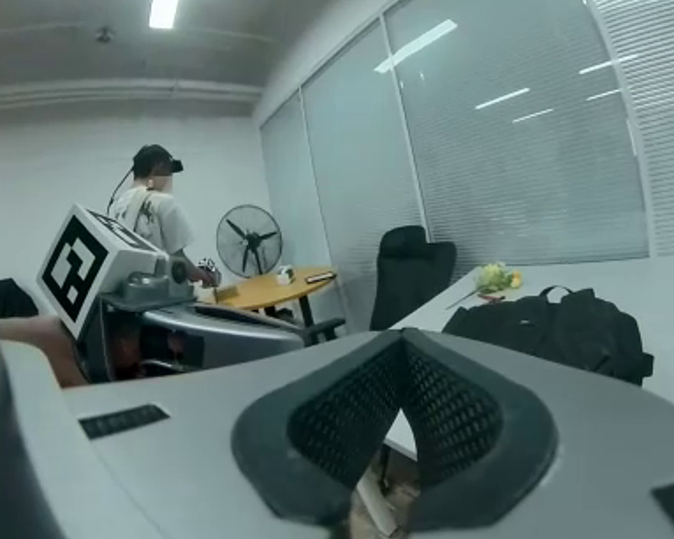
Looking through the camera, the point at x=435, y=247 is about 1.30 metres away.
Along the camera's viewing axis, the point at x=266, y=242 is 2.96 metres out.
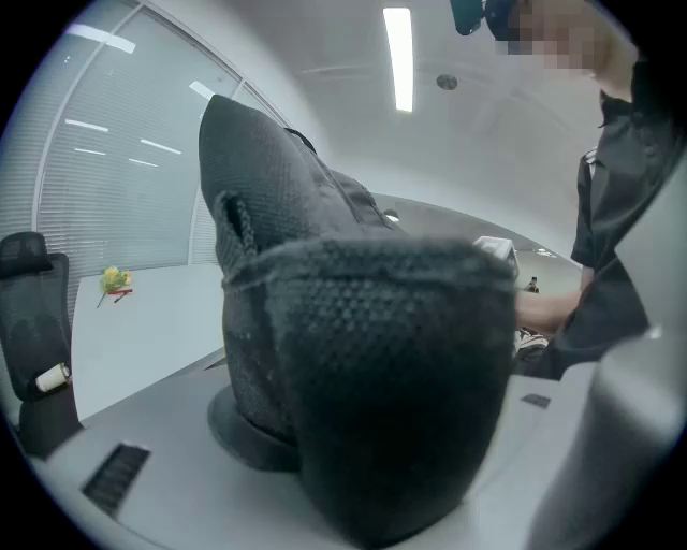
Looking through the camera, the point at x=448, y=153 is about 2.14 metres away.
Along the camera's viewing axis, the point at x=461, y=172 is 2.19 metres out.
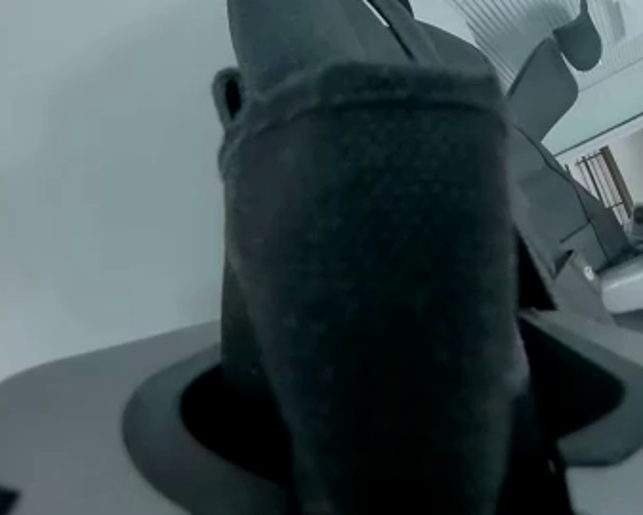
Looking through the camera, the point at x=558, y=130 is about 1.30 metres away.
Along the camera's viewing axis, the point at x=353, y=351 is 0.08 metres out.
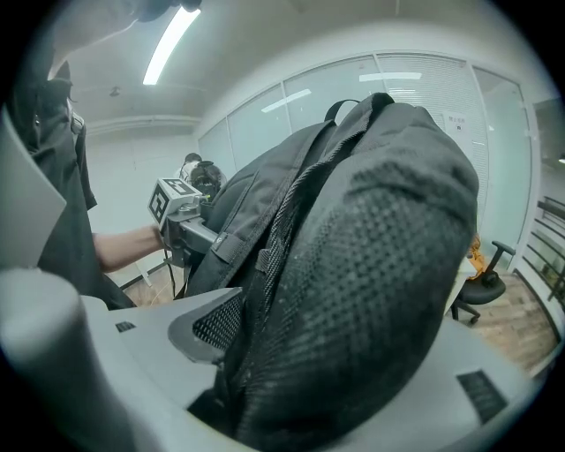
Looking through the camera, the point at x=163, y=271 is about 1.93 metres away.
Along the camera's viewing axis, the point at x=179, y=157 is 2.21 metres out.
